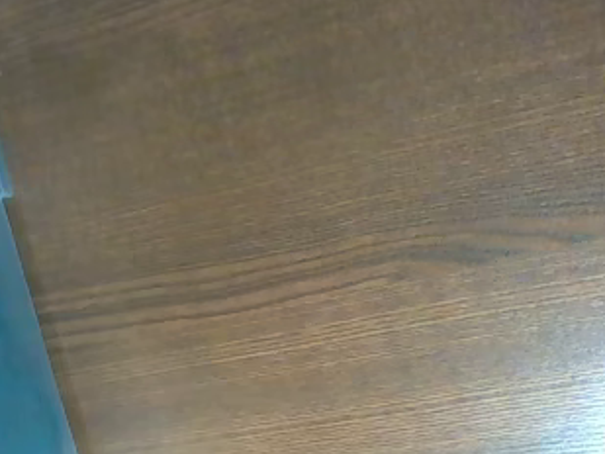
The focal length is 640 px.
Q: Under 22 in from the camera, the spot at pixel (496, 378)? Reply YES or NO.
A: YES
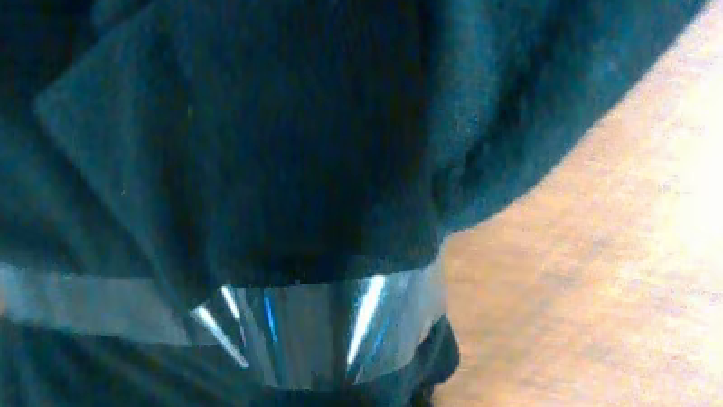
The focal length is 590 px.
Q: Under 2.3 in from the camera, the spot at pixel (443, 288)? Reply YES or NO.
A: NO
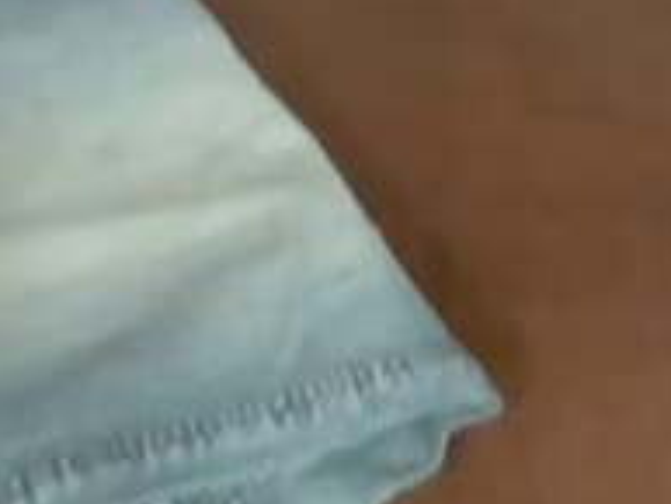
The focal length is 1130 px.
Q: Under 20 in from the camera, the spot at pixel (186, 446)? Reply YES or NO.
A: YES
